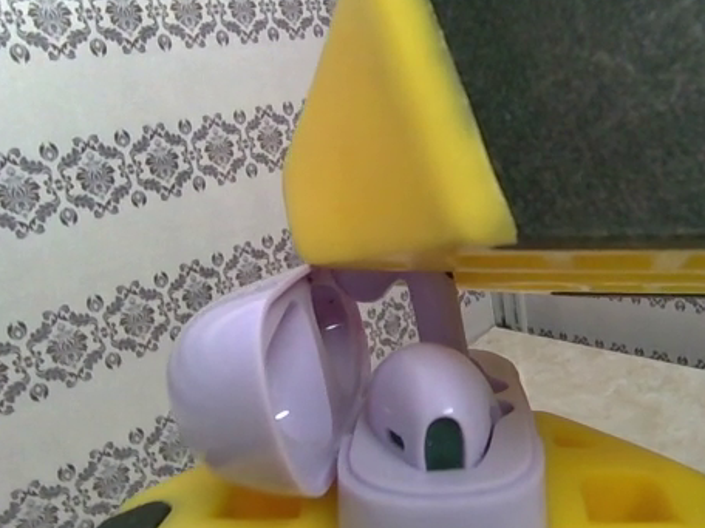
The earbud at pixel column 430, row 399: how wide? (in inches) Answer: Roughly 0.5 inches.
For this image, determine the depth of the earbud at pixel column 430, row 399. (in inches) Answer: Roughly 2.4 inches.
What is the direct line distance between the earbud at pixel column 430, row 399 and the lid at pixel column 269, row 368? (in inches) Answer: Roughly 0.6 inches.
